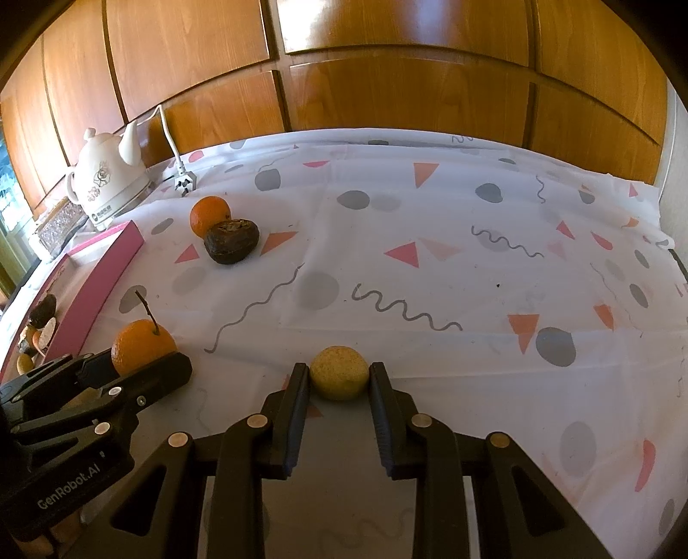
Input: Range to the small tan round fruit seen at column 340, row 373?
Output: 4in from the camera.
